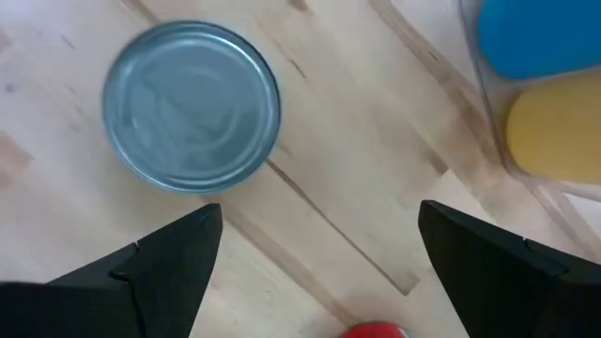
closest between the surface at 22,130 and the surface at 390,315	surface at 22,130
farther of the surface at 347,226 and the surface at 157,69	surface at 347,226
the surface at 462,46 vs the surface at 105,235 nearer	surface at 105,235
